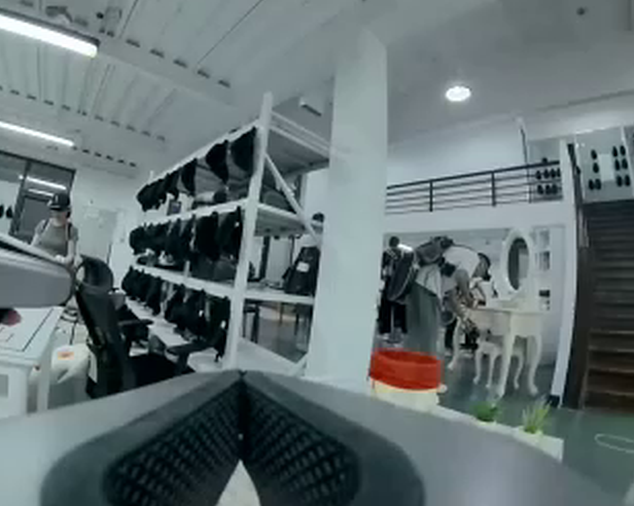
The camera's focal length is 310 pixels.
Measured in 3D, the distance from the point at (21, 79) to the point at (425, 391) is 14.9 ft.
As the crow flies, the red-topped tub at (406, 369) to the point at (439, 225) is 21.1 ft.
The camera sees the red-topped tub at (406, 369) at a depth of 2.4 ft.
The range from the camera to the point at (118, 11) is 5.2 ft.
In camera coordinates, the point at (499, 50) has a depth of 15.7 ft.
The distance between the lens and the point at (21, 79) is 7.3 ft.
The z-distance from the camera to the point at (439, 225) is 21.9 ft.
